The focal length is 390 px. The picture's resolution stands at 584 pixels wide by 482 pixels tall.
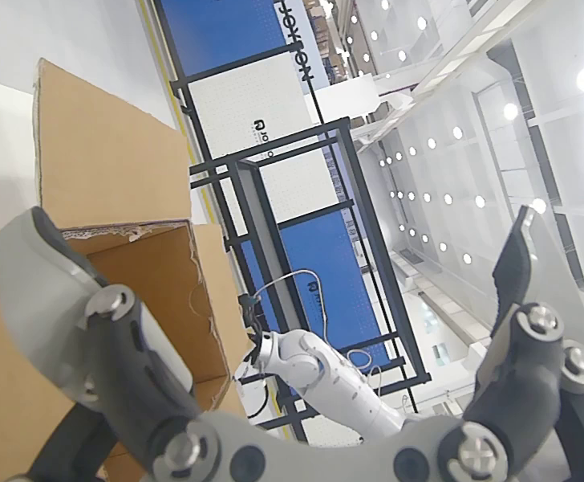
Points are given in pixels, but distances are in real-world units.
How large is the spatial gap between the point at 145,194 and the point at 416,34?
6.271 m

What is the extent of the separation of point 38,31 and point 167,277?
1.715 m

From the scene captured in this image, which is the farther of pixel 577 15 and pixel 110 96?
pixel 577 15

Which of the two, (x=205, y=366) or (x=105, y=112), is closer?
(x=105, y=112)

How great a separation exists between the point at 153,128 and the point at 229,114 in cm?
291.0

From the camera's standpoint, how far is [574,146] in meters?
4.262

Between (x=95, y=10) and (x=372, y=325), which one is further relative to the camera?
(x=372, y=325)

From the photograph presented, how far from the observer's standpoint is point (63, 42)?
5.947 feet

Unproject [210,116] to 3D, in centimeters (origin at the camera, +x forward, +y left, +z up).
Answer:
(318.5, 68.3, 103.2)

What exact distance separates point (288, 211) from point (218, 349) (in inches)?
109.54

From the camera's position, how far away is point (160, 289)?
1.887ft

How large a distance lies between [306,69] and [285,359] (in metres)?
2.809

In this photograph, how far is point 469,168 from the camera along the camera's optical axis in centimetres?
586.6

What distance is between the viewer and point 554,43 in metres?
4.050

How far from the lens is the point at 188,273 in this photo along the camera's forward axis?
1.872ft

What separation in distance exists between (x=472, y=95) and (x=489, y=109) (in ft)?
1.295

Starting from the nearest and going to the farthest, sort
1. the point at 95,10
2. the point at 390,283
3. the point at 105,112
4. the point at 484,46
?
the point at 105,112 < the point at 390,283 < the point at 95,10 < the point at 484,46

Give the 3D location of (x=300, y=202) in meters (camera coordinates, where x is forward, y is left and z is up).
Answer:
(3.302, -0.073, 0.334)

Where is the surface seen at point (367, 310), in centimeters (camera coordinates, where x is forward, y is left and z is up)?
(333.5, -64.4, -59.3)

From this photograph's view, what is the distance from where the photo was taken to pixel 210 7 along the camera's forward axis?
3.046 meters

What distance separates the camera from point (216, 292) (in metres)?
0.598

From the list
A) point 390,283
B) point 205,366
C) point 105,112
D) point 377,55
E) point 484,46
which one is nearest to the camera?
point 105,112

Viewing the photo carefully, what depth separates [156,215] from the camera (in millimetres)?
438
